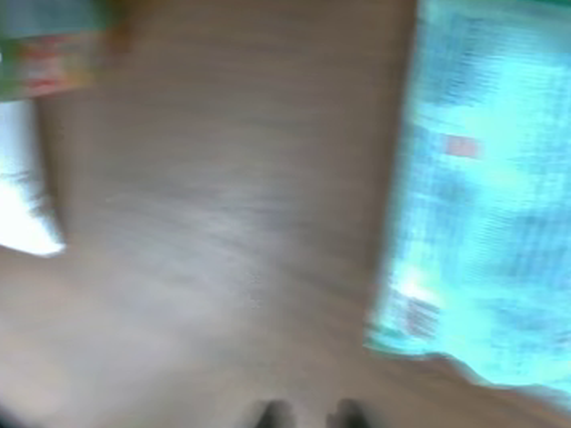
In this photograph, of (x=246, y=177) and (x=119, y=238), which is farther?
(x=119, y=238)

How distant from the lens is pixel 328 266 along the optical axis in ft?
0.700

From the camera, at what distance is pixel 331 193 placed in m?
0.199

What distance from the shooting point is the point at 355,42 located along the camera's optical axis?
170 mm

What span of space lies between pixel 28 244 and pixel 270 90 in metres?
0.225

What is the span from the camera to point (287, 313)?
0.239 metres

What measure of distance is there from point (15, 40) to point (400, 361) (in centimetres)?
19.3

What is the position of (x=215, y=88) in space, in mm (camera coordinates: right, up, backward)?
(-28, 50, -215)

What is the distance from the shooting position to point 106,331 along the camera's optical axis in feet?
1.170

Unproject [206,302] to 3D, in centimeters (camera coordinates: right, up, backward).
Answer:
(-4.1, -4.7, -27.4)

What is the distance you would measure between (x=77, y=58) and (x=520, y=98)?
18.0 cm

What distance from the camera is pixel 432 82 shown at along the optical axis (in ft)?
0.471

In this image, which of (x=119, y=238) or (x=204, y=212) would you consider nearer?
(x=204, y=212)

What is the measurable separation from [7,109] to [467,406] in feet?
0.883

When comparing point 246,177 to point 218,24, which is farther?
point 246,177

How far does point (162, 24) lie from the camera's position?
8.64 inches

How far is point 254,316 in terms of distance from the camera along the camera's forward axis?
255 millimetres
